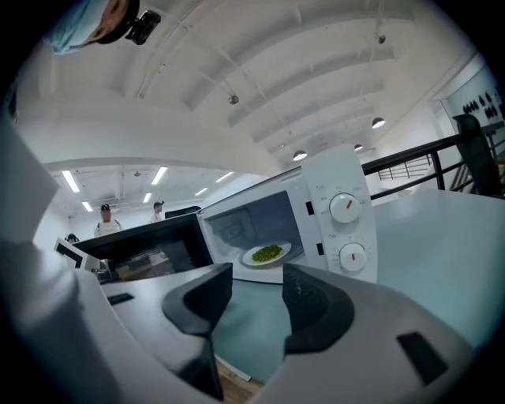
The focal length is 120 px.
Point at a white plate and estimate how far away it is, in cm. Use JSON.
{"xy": [285, 245], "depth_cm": 36.3}
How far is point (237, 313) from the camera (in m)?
0.206
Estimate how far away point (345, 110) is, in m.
2.888
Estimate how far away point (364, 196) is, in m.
0.123
